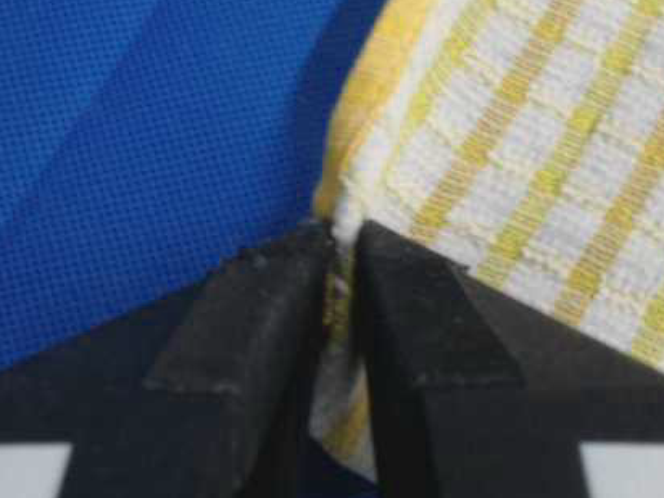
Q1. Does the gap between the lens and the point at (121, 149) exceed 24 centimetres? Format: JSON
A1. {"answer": false}

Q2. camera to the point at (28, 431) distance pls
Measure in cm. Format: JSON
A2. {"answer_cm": 9.0}

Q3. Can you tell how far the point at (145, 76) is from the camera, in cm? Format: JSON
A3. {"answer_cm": 17.2}

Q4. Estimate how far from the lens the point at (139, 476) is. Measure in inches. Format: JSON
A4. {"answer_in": 3.5}

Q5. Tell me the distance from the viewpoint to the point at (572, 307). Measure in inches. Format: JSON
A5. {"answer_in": 6.3}

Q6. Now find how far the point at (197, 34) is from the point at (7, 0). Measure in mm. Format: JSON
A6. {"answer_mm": 34}

